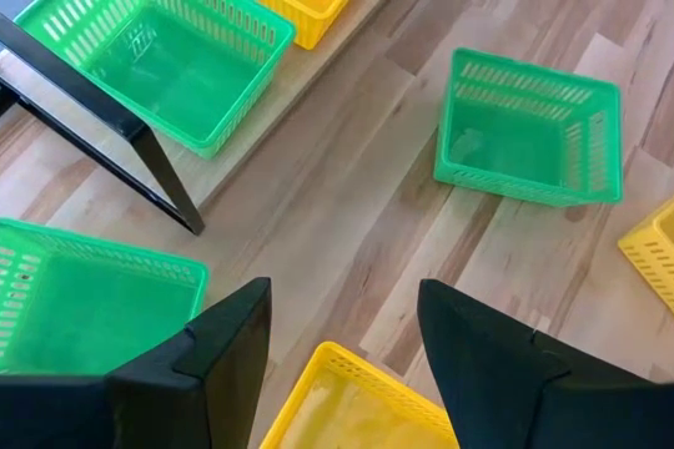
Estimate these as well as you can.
How much should the claw move across and up or down to aim at the green basket at 531,125? right by 200mm / up by 16mm
In which lateral direction, left or right, does the yellow basket at 667,245 sit relative to the gripper? right
what's the forward distance to the green basket at 531,125 from the fingertips along the approach axis ~309mm
